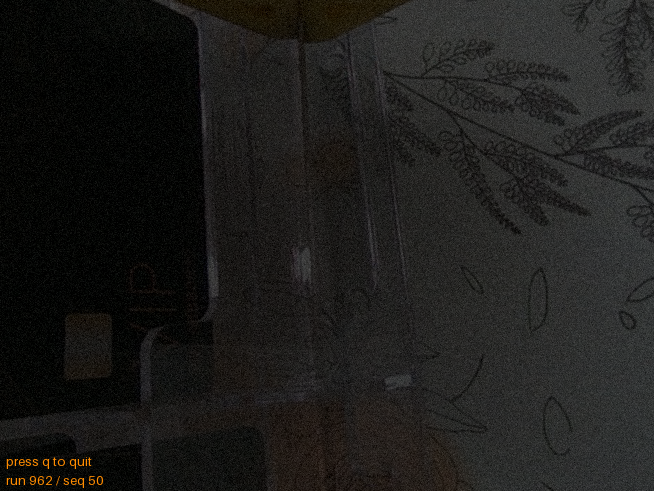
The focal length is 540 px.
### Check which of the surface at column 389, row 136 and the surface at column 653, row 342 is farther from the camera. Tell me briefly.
The surface at column 389, row 136.

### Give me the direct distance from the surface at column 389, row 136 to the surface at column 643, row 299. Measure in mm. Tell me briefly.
Looks like 64 mm.

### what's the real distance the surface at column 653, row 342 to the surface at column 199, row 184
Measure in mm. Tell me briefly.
Straight line: 95 mm.

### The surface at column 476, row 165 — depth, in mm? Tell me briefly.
Somewhere near 122 mm.

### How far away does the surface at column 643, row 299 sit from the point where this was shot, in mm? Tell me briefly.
Close to 107 mm.

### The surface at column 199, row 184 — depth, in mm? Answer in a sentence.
It's about 115 mm away.

